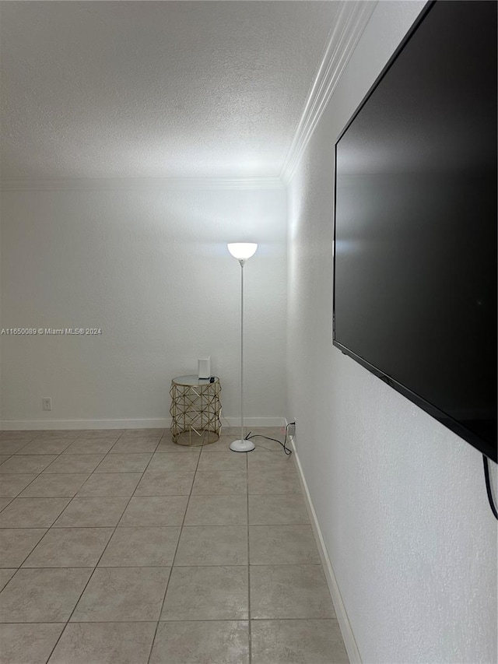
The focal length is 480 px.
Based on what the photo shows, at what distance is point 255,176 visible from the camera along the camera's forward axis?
443cm

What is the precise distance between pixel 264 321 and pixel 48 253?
216 cm

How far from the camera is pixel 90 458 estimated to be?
157 inches

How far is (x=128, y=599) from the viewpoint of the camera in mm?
2199

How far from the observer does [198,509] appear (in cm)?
307

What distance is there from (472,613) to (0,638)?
76.8 inches

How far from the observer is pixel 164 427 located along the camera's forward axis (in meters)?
4.76

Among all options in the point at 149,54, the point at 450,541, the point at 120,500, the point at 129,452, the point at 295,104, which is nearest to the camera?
the point at 450,541

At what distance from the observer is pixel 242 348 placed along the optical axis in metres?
4.54

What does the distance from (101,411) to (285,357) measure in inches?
73.9

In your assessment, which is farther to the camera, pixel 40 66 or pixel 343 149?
pixel 40 66

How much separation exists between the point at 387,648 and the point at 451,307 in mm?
1105

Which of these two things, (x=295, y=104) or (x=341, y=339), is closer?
(x=341, y=339)

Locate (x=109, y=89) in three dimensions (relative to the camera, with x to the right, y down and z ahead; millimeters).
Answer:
(-725, -1257, 2512)

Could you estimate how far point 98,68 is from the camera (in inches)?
88.8

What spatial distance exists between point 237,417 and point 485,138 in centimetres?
429

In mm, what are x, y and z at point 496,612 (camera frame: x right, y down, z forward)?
(388, 438, 757)

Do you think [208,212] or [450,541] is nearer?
[450,541]

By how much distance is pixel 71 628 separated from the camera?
2.01 metres

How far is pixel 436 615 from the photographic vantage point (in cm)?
100

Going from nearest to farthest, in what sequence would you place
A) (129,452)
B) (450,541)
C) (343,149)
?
(450,541), (343,149), (129,452)

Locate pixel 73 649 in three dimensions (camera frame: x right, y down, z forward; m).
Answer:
(-0.69, 1.25, 1.90)

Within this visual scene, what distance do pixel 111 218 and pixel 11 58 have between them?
2444 millimetres
